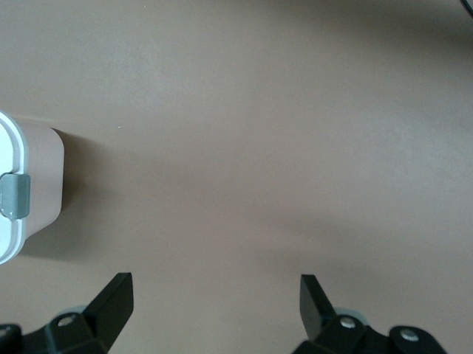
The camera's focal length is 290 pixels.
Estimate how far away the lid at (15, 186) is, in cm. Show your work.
Actual size ≈ 19.6 cm
Endpoints: (15, 122), (15, 255)
Size in pixels = 255 - 122 = 133 px
Depth = focal length * actual size / size in pixels = 290 * 19.6 / 133 = 42.7 cm
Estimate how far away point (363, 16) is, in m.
0.50
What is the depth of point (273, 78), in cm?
51.5
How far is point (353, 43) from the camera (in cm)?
50.4
